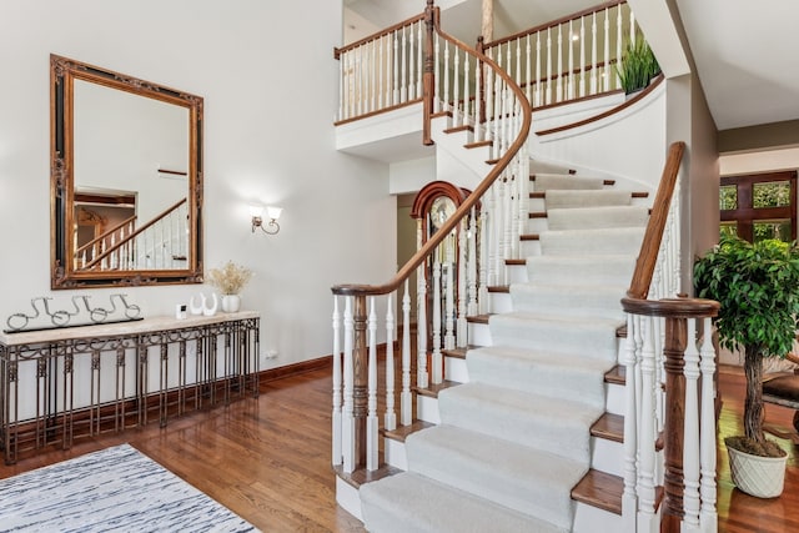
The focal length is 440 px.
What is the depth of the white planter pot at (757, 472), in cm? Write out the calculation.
Opposite edges: (728, 459), (788, 459)
Actual size ~ 32.2 cm
Apparent size = 788 - 728 = 60 px
Depth = focal length * actual size / apparent size = 440 * 32.2 / 60 = 236.1 cm
